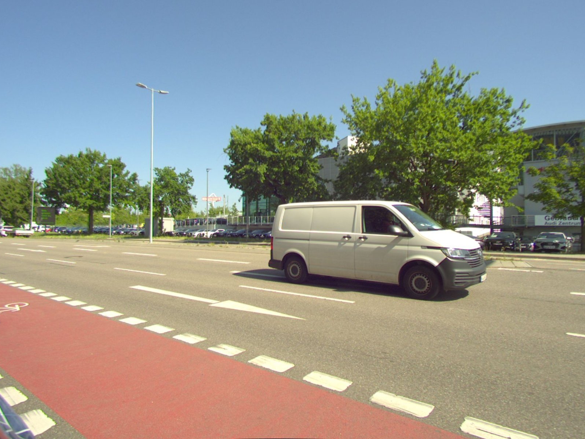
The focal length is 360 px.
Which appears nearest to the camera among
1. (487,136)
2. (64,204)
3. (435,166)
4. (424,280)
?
(424,280)

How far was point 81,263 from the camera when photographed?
1429 cm

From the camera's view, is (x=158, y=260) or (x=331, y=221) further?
(x=158, y=260)

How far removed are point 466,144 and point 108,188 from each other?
2013 inches

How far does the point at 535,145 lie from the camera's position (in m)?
22.1

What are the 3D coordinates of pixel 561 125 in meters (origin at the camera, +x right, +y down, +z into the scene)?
(25.80, -8.75, 35.75)

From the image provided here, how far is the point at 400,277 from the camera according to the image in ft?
23.2

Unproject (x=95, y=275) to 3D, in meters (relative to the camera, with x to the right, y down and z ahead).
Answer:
(-5.90, 1.65, 10.80)

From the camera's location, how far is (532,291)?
7869mm

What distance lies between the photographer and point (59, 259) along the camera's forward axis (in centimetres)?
1632

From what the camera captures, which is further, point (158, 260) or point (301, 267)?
point (158, 260)

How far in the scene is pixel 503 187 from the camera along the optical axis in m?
21.0

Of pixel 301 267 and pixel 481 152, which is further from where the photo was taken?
pixel 481 152

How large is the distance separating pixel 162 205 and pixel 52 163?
27926mm

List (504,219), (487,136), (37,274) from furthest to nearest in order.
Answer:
(504,219) > (487,136) > (37,274)

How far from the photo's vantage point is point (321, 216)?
8.37 m

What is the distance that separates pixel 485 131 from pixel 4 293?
2558 cm

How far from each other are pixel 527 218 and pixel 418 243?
123 ft

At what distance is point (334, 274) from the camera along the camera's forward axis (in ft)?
26.2

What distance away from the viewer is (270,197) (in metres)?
33.3

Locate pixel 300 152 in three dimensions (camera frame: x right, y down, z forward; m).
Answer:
(0.63, -5.13, 28.78)

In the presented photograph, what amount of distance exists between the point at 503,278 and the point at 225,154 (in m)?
25.4

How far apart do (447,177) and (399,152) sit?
4137 millimetres
